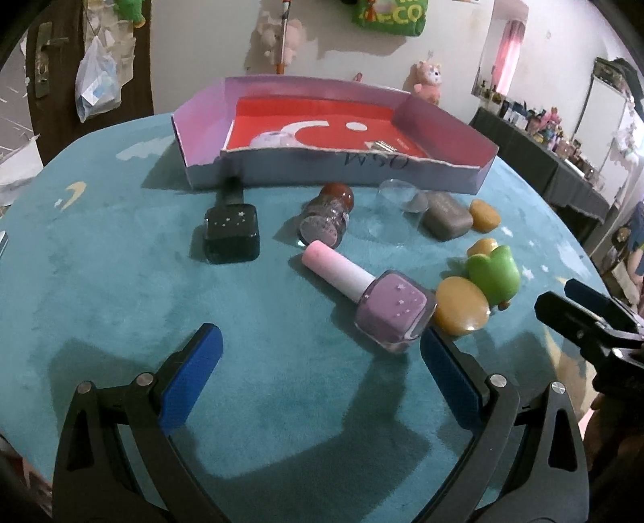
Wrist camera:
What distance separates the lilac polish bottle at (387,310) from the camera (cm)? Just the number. 11.3
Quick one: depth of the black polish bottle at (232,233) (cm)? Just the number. 13.4
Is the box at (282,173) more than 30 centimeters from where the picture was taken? No.
